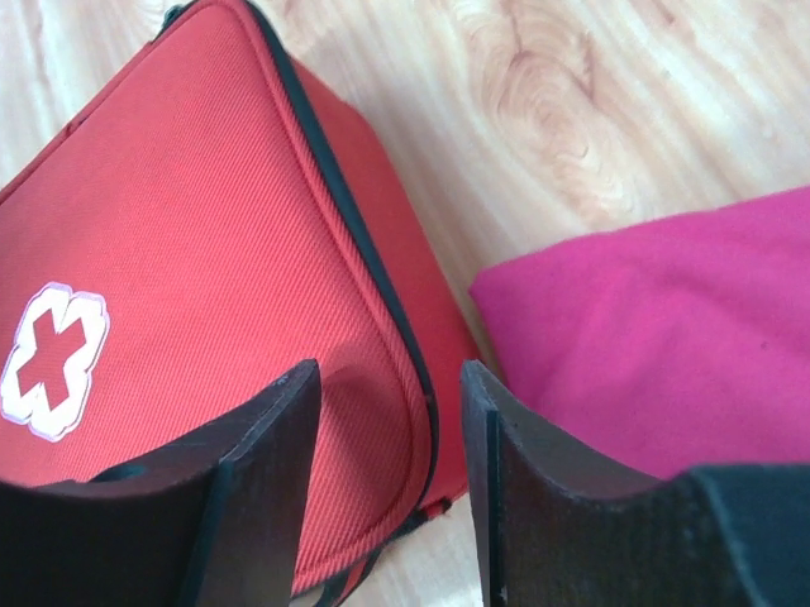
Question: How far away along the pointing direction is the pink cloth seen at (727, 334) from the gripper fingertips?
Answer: 2.6 centimetres.

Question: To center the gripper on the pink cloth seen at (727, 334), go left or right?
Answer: Right.

